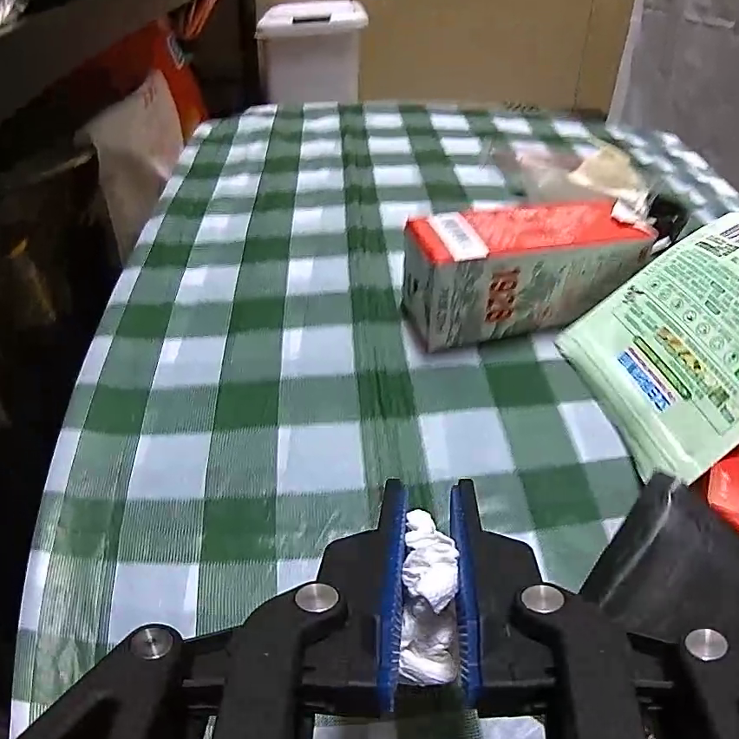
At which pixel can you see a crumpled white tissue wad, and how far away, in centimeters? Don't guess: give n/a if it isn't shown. x=431, y=604, 9 cm
